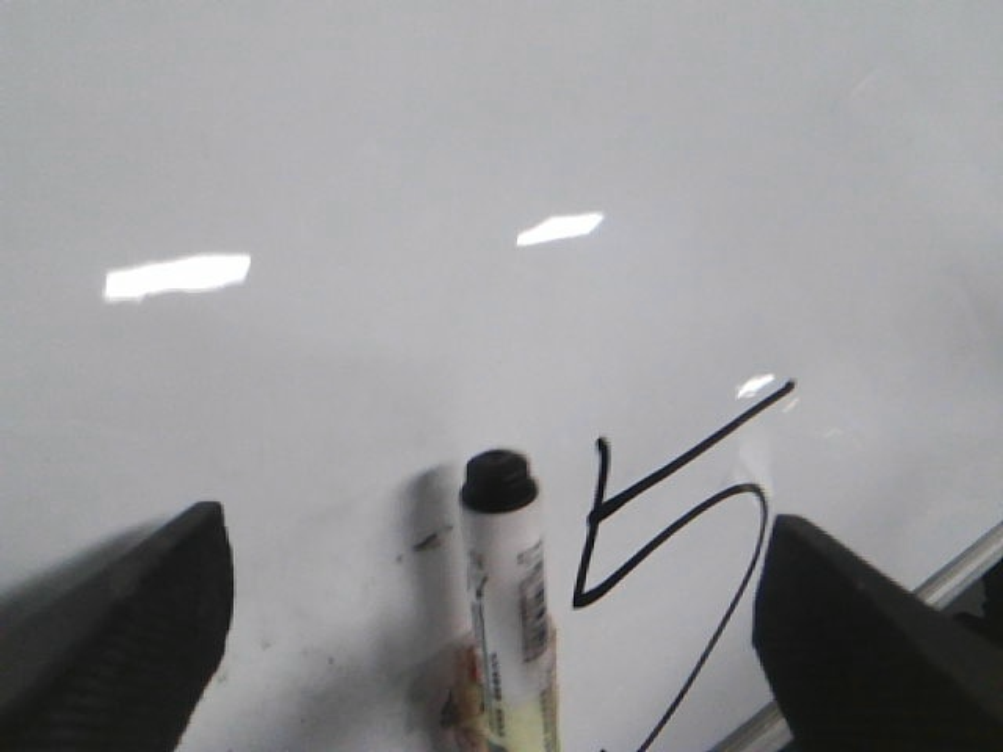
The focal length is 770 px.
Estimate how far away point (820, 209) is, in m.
0.24
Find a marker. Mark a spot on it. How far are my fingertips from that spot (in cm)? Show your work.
Where the fingertips would meet: pixel (499, 564), depth ≈ 11.6 cm
Marker: pixel (510, 596), depth ≈ 16.5 cm
Forward = object depth - fingertip depth = 16.5 - 11.6 = 4.9 cm
Right of the fingertips ≈ 0.2 cm
Down from the fingertips ≈ 2.0 cm
Total distance = √(forward² + right² + down²) = √(4.9² + 0.2² + 2.0²) = 5.3 cm
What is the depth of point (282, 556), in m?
0.15
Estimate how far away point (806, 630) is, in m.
0.10
